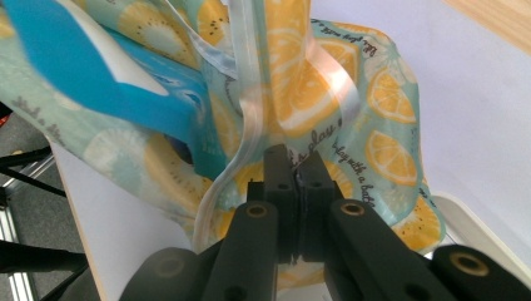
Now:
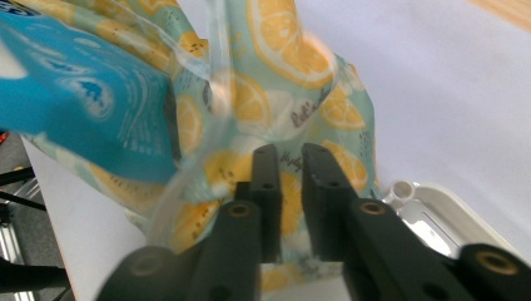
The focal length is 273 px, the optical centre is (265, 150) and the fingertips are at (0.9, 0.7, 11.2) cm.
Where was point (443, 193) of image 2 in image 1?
[453, 202]
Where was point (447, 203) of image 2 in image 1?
[455, 212]
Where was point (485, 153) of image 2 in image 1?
[490, 168]
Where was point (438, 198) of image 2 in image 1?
[447, 206]
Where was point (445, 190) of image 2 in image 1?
[454, 198]
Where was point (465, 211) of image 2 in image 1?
[472, 219]
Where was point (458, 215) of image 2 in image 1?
[465, 223]
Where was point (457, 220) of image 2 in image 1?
[464, 227]
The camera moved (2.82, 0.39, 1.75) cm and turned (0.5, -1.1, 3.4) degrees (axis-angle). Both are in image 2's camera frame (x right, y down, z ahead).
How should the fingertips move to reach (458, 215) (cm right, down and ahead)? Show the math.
Same point in image 1: (465, 223)
Lens distortion: small
Without the rotation = (465, 223) rotated by (-0.5, 1.1, -3.4) degrees = (478, 214)
Shift in x = 478 − 458 = 20 px
Pixels from centre = 478 − 265 = 213 px
Depth = (focal length × move right − pixels from centre × move ahead) ÷ shift = (273 × 2.82 − 213 × 1.75) ÷ 20 = (769.86 − 372.75) ÷ 20 = 397.11 ÷ 20 = 19.9 cm
Right of the camera ≈ 14.3 cm
Down from the camera ≈ 4.8 cm
From the fingertips = (right, down, depth) − fingertips = (14.3, 4.8, 19.9) − (0.9, 0.7, 11.2) = (13.4, 4.1, 8.7) cm
If I closed now, would that point be between the fingertips? no
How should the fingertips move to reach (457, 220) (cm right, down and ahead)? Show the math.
Same point in image 1: (464, 227)
Lens distortion: small
Without the rotation = (464, 227) rotated by (-0.5, 1.1, -3.4) degrees = (477, 218)
Shift in x = 477 − 457 = 20 px
Pixels from centre = 477 − 265 = 212 px
Depth = (focal length × move right − pixels from centre × move ahead) ÷ shift = (273 × 2.82 − 212 × 1.75) ÷ 20 = (769.86 − 371) ÷ 20 = 398.86 ÷ 20 = 19.9 cm
Right of the camera ≈ 14.2 cm
Down from the camera ≈ 5.2 cm
From the fingertips = (right, down, depth) − fingertips = (14.2, 5.2, 19.9) − (0.9, 0.7, 11.2) = (13.3, 4.5, 8.7) cm
If I closed now, would that point be between the fingertips? no
